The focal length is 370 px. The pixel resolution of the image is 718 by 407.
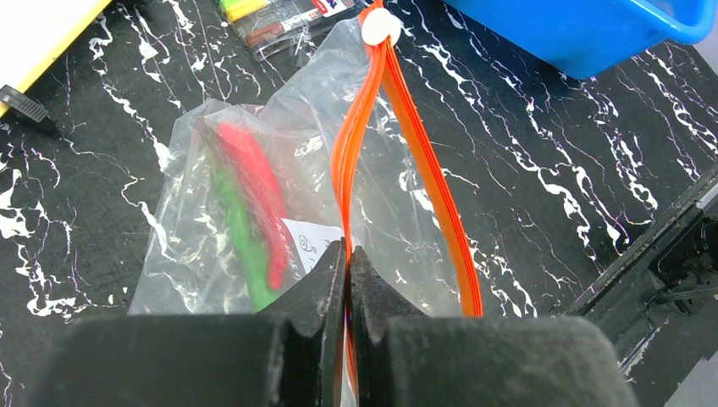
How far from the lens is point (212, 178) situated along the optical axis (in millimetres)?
329

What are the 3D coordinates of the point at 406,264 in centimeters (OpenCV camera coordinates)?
(5.2, 5.5, 35.1)

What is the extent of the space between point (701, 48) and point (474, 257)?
526 millimetres

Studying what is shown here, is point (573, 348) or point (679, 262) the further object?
point (679, 262)

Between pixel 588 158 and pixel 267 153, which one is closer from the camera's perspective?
pixel 267 153

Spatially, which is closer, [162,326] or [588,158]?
[162,326]

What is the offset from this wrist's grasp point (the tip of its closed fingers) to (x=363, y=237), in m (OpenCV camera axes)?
(0.013, 0.010, 0.199)

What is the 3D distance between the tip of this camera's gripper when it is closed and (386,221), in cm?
21.1

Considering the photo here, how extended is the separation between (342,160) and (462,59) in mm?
353

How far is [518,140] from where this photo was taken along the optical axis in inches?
16.57

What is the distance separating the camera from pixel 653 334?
1.288 feet

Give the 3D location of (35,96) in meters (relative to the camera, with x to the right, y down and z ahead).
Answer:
(-0.274, -0.096, 0.313)

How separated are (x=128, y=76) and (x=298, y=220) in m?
0.210

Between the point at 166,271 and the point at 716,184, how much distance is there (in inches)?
26.11

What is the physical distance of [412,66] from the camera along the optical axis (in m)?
0.414

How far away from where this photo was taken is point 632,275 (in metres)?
0.409

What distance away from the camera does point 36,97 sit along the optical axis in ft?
1.026

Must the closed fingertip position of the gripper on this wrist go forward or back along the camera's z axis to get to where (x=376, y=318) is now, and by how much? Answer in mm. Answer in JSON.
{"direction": "back", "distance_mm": 74}

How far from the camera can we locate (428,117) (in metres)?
0.401

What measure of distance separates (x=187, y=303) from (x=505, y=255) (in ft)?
1.003

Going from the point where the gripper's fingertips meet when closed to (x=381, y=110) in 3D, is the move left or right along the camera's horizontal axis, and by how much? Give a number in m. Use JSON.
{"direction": "right", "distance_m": 0.033}

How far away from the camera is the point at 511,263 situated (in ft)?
1.237

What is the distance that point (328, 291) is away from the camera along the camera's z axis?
0.095 metres

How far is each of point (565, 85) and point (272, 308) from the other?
1.662 ft

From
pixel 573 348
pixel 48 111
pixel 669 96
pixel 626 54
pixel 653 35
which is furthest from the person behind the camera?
pixel 669 96

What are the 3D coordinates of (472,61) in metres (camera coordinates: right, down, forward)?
(0.143, -0.174, 0.436)

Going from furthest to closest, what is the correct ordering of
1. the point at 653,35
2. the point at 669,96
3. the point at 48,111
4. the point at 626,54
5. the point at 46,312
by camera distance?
1. the point at 669,96
2. the point at 626,54
3. the point at 653,35
4. the point at 48,111
5. the point at 46,312
